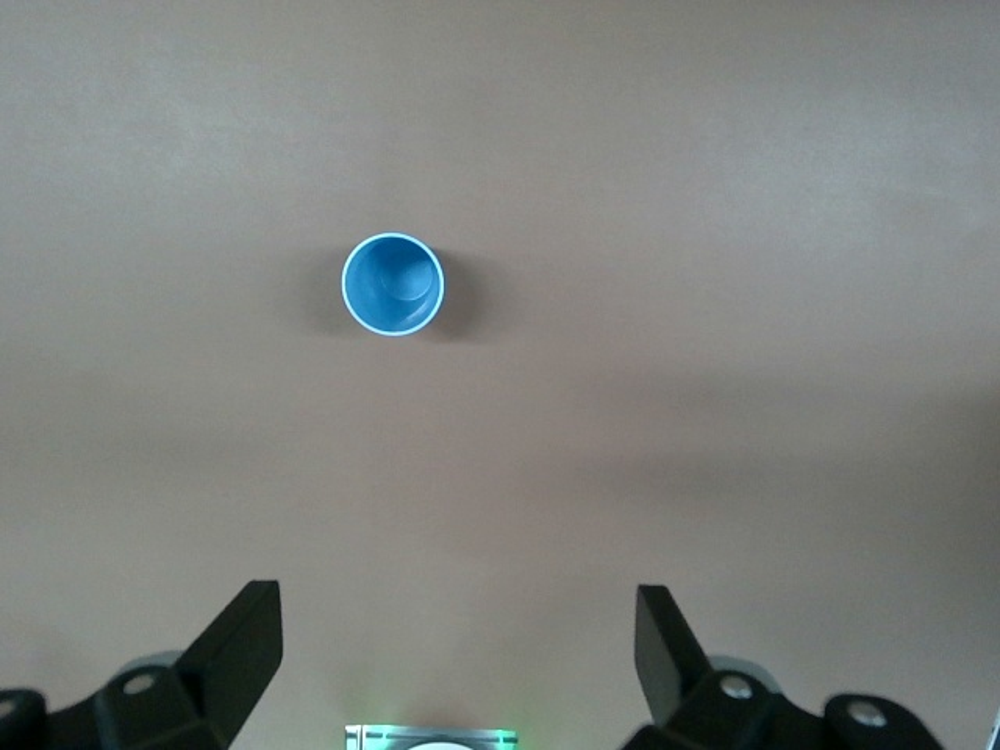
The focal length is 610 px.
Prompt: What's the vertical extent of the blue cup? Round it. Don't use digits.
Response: three inches

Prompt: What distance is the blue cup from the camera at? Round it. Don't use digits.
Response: twenty-two inches

